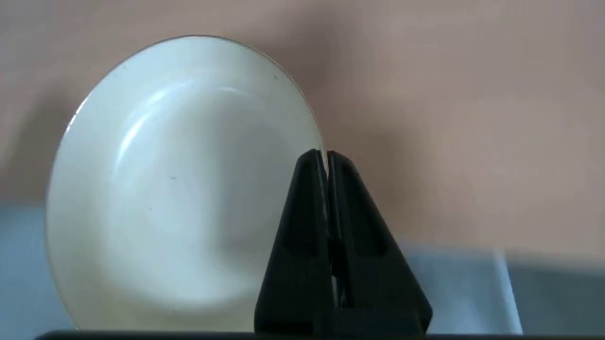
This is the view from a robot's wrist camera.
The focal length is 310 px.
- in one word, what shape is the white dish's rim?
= round
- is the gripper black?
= yes, the gripper is black.
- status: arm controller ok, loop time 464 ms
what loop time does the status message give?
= 464 ms
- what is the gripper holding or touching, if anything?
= the rim of the white dish
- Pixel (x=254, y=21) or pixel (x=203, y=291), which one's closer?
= pixel (x=203, y=291)
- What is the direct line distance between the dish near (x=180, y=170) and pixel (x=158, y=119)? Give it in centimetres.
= 3.2
